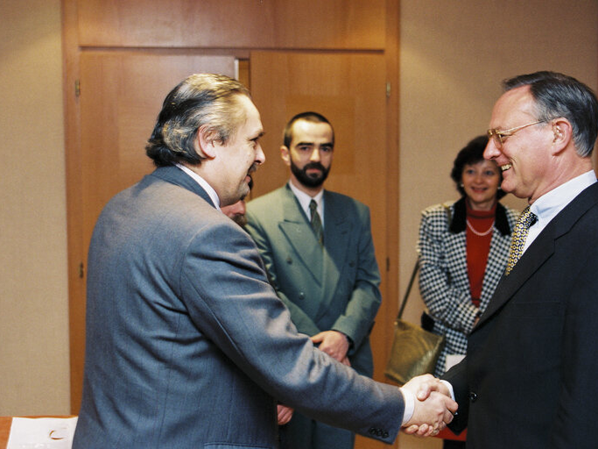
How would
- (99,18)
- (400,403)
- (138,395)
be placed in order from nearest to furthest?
(138,395) < (400,403) < (99,18)

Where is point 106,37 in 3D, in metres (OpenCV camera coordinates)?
(-1.05, -1.02, 3.74)

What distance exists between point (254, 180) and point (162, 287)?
2.38 meters

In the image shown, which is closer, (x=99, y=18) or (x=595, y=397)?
(x=595, y=397)

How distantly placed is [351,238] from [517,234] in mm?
1272

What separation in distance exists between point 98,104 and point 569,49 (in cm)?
279

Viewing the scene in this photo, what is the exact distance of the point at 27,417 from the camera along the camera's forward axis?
219 cm

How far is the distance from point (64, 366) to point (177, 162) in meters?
2.47

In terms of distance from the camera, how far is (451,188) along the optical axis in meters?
4.09

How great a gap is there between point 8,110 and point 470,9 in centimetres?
270

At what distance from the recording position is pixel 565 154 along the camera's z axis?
179cm

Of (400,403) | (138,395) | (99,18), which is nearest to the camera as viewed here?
(138,395)

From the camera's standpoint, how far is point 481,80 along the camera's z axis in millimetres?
4091

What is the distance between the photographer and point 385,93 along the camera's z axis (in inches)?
157

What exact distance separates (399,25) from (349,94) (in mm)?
499

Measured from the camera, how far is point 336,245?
313cm

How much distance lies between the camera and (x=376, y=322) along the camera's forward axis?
3990 mm

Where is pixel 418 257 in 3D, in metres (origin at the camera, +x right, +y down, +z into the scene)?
(0.65, 0.18, 3.75)

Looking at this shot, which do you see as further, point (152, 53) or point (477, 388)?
point (152, 53)

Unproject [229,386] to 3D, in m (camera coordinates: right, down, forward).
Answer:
(-0.16, 0.37, 1.57)

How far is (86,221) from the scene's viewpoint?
3.78 metres

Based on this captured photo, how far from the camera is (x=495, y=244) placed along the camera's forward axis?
3.25m

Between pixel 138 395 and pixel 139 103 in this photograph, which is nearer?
pixel 138 395
